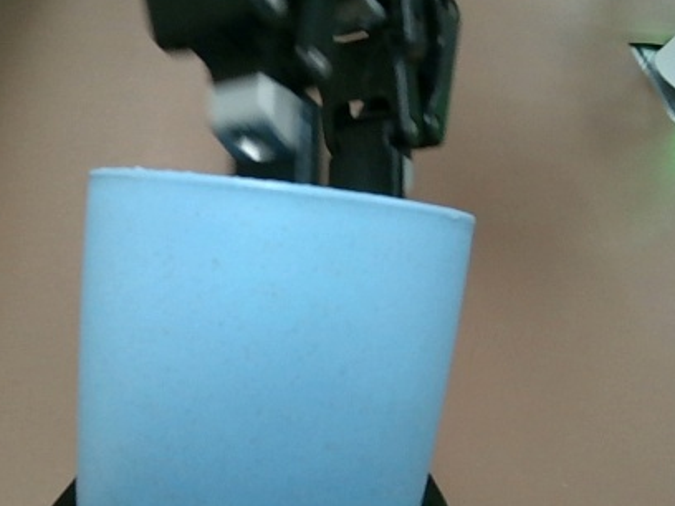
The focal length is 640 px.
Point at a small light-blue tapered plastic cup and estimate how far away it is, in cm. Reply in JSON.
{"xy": [270, 321], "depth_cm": 11.2}
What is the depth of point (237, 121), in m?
0.174
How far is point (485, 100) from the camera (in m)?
0.805
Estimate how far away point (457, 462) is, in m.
0.487
